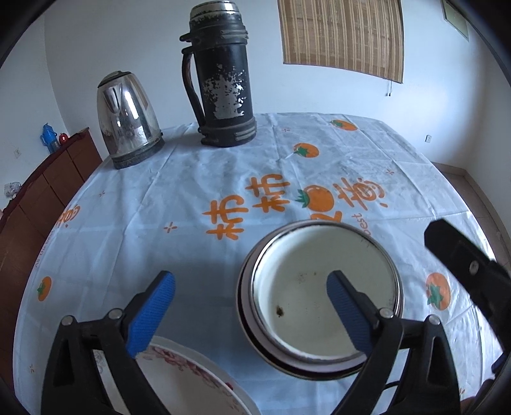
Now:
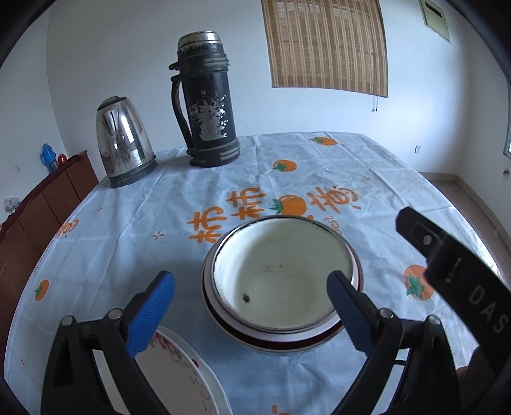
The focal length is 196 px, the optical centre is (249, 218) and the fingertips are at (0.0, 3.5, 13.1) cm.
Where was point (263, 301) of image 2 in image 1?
[297, 315]
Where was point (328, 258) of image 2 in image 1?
[368, 271]
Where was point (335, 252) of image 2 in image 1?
[377, 266]
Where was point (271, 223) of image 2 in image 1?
[313, 232]
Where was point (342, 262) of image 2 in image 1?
[385, 278]
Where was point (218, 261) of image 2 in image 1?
[258, 272]
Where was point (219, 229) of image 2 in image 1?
[241, 223]
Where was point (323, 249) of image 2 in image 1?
[364, 261]
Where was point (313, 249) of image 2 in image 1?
[354, 261]
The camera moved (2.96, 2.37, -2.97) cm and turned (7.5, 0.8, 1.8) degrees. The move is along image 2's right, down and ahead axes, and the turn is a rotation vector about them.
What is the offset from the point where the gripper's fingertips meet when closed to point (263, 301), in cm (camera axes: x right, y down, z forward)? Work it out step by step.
Same point in image 1: (297, 315)
Lens distortion: too large to triangulate
Depth by eye ≈ 17.1 cm
Right of the camera ≈ 1.3 cm
Down from the camera ≈ 7.8 cm
From the fingertips = (right, down, depth) - fingertips = (1.3, 7.8, 17.1) - (0.0, 3.5, 13.1) = (1.3, 4.3, 4.0) cm
Between the fingers? no
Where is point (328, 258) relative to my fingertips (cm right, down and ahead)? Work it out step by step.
Same point in image 1: (368, 271)
Lens distortion: too large to triangulate
Depth by eye ≈ 16.0 cm
Right of the camera ≈ 6.9 cm
Down from the camera ≈ 3.6 cm
From the fingertips = (right, down, depth) - fingertips = (6.9, 3.6, 16.0) - (0.0, 3.5, 13.1) = (6.9, 0.1, 2.9) cm
Between the fingers? no
